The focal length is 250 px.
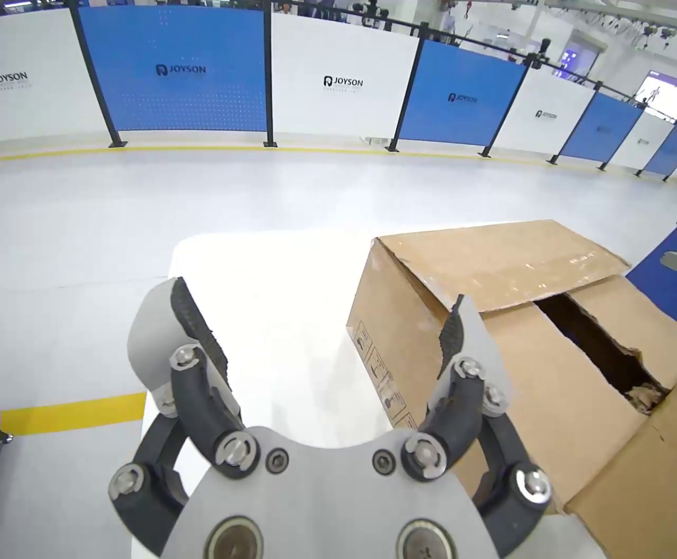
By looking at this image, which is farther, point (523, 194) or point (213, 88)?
point (523, 194)

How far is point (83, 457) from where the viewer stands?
713 millimetres

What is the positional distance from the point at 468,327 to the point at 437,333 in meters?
0.099

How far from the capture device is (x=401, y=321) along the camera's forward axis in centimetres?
23.6

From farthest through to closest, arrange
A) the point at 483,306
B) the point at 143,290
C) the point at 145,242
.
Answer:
the point at 145,242, the point at 143,290, the point at 483,306

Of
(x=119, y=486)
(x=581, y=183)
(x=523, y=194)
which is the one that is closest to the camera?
(x=119, y=486)

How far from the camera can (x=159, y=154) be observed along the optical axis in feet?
7.136

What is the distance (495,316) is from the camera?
209 millimetres

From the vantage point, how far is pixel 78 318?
104.5cm

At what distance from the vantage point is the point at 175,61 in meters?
1.941

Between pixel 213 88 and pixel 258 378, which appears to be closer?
pixel 258 378

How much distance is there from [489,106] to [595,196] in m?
1.726

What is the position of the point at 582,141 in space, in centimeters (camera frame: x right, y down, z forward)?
(376.1, -210.6, 341.5)

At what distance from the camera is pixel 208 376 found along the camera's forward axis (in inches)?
3.16

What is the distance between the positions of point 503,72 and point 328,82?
2.013 meters

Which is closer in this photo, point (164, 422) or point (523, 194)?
point (164, 422)

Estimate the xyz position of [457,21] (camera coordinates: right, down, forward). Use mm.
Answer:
(1493, -3018, 2663)

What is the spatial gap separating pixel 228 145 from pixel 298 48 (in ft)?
3.479

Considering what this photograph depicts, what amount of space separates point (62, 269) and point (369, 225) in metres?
1.791

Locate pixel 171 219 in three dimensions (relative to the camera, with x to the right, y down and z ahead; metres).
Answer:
(-1.006, -0.414, 1.592)

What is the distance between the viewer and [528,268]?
0.258 metres

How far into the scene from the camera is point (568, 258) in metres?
0.286

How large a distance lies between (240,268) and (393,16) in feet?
11.044
